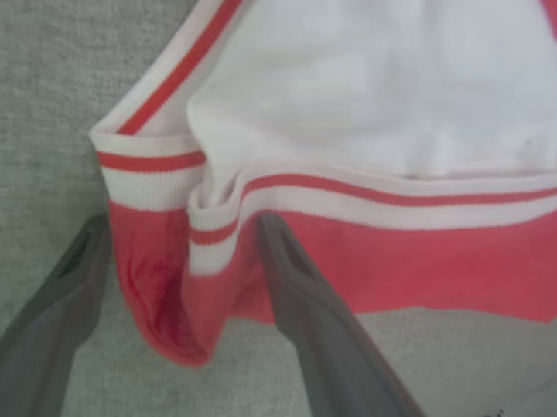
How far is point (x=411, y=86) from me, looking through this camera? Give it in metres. 0.117
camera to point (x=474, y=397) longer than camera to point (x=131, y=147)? Yep.
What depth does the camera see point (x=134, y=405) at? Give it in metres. 0.105
